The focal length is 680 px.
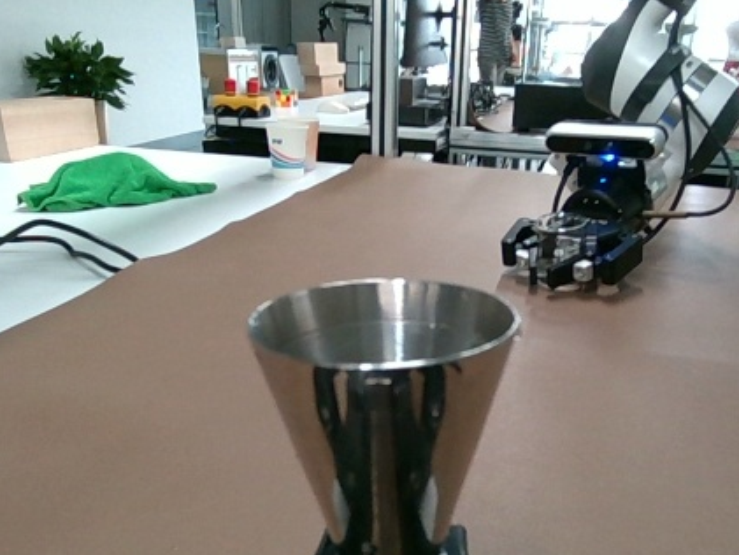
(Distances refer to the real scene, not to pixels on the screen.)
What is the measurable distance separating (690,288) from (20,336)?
577mm

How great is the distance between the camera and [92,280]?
671 mm

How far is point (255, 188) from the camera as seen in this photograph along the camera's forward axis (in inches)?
42.33

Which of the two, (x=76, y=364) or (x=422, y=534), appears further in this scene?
(x=76, y=364)

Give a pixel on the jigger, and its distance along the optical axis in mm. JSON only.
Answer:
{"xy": [381, 411], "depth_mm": 109}

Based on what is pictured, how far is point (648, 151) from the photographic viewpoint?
587 millimetres

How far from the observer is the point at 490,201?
0.98m

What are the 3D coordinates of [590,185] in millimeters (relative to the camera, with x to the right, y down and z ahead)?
(208, -86, 627)

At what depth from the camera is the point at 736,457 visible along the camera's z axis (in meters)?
0.36

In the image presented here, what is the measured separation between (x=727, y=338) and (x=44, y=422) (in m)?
0.49

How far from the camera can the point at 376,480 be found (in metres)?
0.12

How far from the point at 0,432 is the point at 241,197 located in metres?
0.66

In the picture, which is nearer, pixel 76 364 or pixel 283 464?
pixel 283 464

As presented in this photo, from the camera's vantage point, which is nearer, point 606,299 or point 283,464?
point 283,464

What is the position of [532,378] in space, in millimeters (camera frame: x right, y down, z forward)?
(112, 69, 452)

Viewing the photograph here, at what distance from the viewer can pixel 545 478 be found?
34.3 centimetres

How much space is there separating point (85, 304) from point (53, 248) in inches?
8.50

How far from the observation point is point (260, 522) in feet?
1.03
